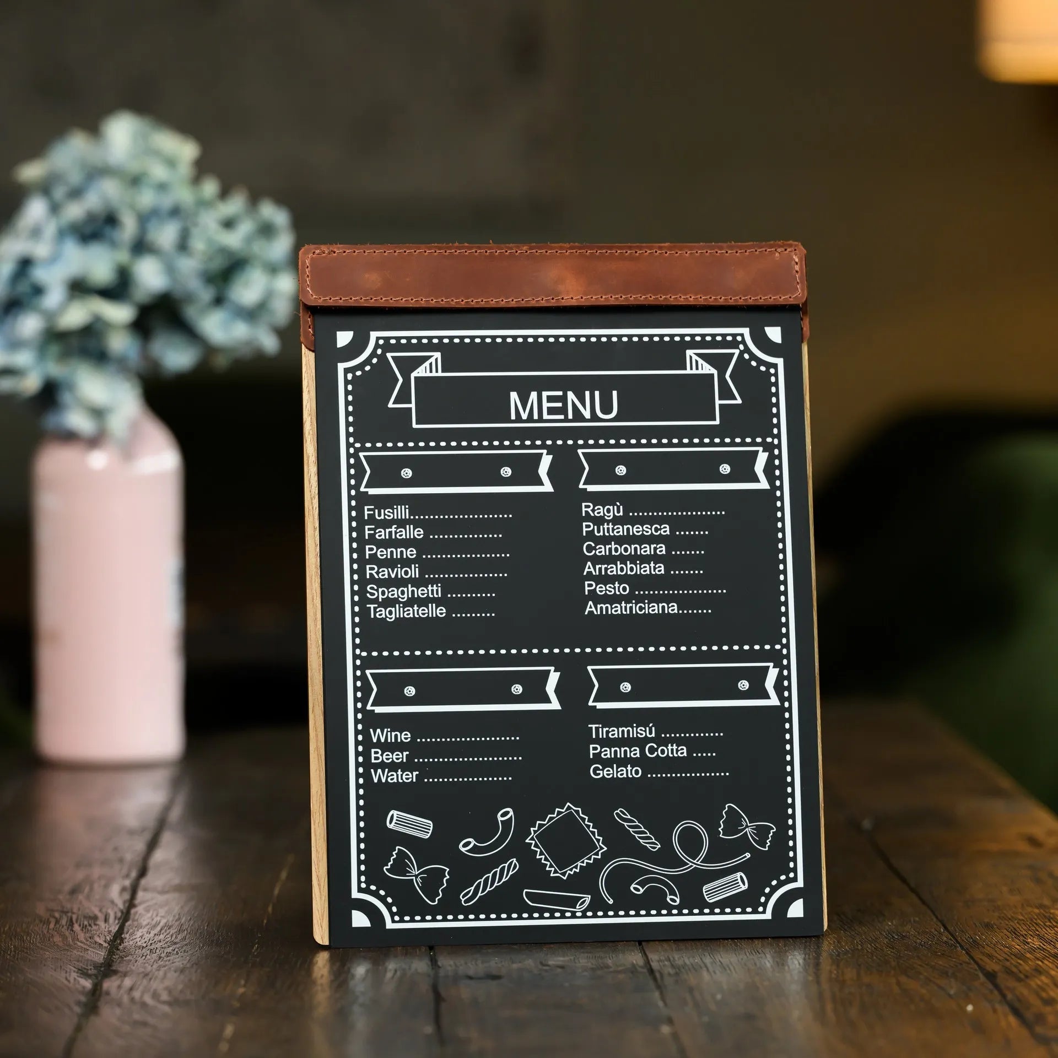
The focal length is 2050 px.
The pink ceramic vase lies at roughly 1246mm from the camera.
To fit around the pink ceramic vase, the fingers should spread 89mm.
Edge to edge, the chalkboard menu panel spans 215mm.
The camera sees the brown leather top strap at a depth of 910mm.
